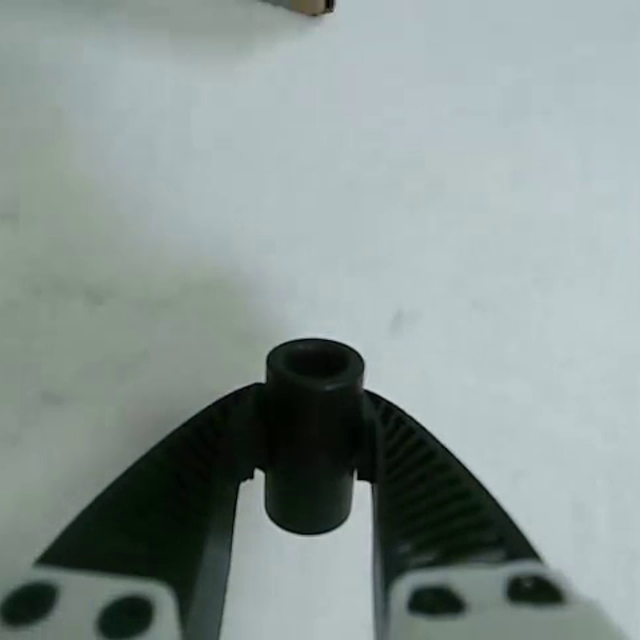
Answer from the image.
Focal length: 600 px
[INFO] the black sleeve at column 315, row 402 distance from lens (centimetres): 11.5
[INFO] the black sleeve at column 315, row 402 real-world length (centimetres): 4.2
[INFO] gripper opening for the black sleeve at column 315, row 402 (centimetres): 2.1
